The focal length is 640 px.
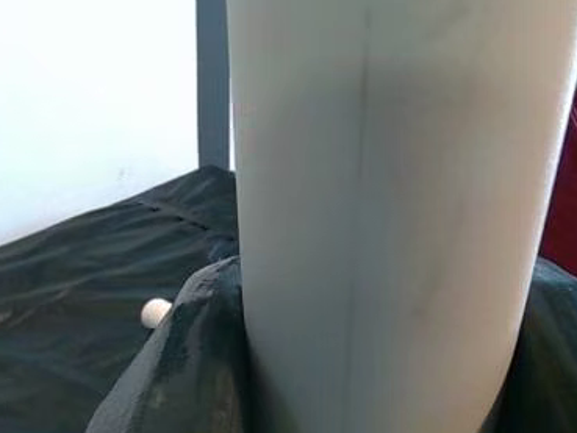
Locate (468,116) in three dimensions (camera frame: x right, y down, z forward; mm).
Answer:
(16, -9, 56)

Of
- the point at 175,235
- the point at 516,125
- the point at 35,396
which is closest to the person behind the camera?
the point at 516,125

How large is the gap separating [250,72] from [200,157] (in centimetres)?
104.7

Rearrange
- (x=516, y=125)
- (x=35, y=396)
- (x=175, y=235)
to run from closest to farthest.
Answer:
(x=516, y=125) < (x=35, y=396) < (x=175, y=235)

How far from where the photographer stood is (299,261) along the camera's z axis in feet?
0.204

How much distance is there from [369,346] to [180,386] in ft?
0.062

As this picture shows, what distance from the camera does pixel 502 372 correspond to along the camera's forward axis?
6.8 centimetres

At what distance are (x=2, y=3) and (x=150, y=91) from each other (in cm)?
25.2

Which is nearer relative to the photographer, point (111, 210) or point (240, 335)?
point (240, 335)

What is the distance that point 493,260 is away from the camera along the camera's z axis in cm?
6.0

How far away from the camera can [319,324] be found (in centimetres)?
6.3

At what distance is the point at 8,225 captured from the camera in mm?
845

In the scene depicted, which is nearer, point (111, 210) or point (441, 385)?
point (441, 385)

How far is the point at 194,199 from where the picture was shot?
933 mm

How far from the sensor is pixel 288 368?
67 mm

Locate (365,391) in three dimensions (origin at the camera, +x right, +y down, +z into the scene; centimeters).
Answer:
(0.8, 1.8, 6.4)

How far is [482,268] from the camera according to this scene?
0.060m

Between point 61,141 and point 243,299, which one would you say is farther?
point 61,141

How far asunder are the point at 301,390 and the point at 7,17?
82.7cm

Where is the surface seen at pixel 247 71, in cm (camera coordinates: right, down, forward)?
(-0.4, -1.4, 6.3)

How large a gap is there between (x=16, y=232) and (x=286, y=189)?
87.1 cm

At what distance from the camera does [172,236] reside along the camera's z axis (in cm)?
83.0

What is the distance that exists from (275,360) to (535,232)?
0.030m
